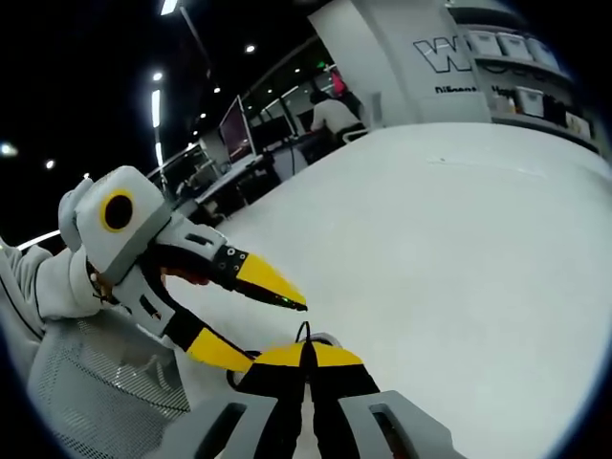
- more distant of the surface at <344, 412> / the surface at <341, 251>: surface at <341, 251>
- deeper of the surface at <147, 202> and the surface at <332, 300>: surface at <332, 300>
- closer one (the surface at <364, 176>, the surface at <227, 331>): surface at <227, 331>
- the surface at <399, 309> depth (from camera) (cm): 15
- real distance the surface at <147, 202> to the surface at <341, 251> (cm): 22
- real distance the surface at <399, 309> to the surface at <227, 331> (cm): 19
